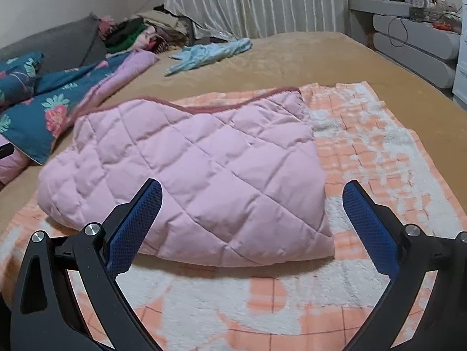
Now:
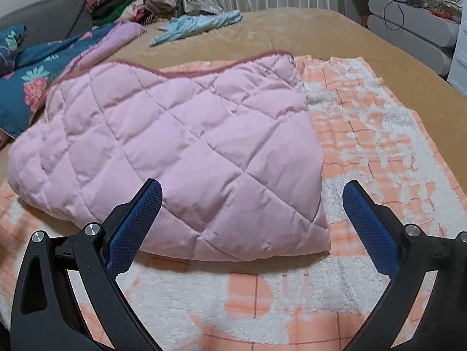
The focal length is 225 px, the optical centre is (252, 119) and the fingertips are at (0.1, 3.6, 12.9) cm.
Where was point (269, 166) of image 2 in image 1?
[282, 188]
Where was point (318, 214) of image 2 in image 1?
[323, 225]
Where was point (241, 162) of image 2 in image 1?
[260, 186]
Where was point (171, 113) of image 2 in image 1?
[198, 146]
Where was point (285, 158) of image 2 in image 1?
[295, 181]
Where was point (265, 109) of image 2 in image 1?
[278, 141]
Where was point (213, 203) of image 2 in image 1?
[238, 219]
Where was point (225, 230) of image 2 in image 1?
[248, 239]
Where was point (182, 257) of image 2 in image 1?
[211, 265]
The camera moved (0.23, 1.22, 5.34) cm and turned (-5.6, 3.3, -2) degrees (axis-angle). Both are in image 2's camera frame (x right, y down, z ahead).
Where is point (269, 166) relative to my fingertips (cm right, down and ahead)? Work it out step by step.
In image 1: (282, 188)
Lens distortion: small
Without the rotation = (282, 188) rotated by (5.6, -3.3, 2) degrees = (266, 165)
Shift in x = 266 - 269 = -3 px, too small to triangulate
Depth ~ 19.3 cm
Right of the camera = (x - centre x) * depth / focal length = (269 - 252) * 19.3 / 225 = 1.5 cm
Down from the camera = (y - centre y) * depth / focal length = (166 - 119) * 19.3 / 225 = 4.0 cm
From the fingertips = (right, down, depth) - fingertips = (1.5, 4.0, 19.3) - (0.1, 3.6, 12.9) = (1.4, 0.4, 6.4) cm
Between the fingers? no
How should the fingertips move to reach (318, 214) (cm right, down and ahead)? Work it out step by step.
In image 1: (323, 225)
Lens distortion: too large to triangulate
Depth ~ 18.4 cm
Right of the camera ~ 6.0 cm
Down from the camera ~ 8.6 cm
From the fingertips = (right, down, depth) - fingertips = (6.0, 8.6, 18.4) - (0.1, 3.6, 12.9) = (5.9, 5.0, 5.5) cm
Between the fingers? no
